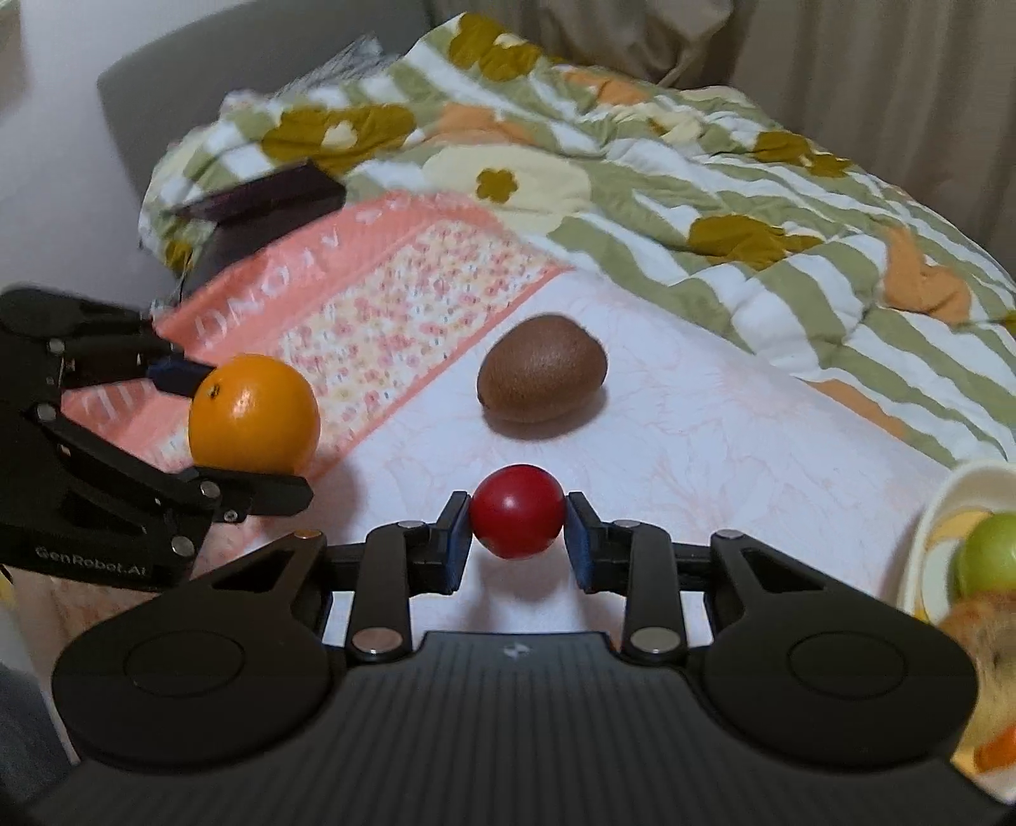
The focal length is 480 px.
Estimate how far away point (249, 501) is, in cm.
13.7
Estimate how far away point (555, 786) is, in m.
0.033
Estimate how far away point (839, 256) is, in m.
0.531
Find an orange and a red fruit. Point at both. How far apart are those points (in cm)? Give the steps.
Orange: pixel (255, 420), depth ≈ 14.9 cm
Red fruit: pixel (516, 509), depth ≈ 13.0 cm
Gap across the image ≈ 9.4 cm
Depth gap = 14.9 - 13.0 = 1.9 cm
Total distance = √(gap across the image² + depth gap²) = √(9.4² + 1.9²) = 9.6 cm
